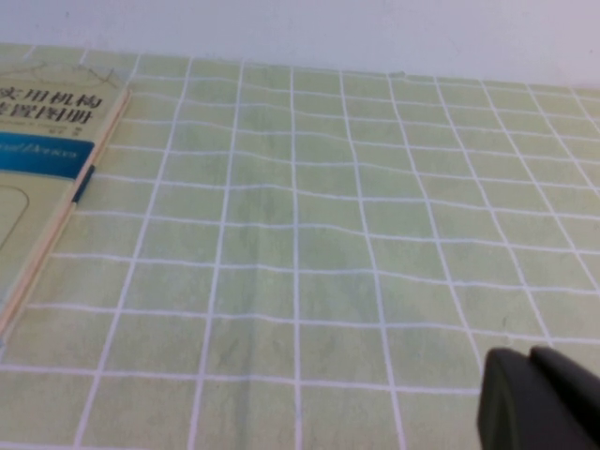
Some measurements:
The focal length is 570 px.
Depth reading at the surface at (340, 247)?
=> 36.5 cm.
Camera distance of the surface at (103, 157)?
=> 41.1 cm.
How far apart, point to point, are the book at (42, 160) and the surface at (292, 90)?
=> 24.6 cm.
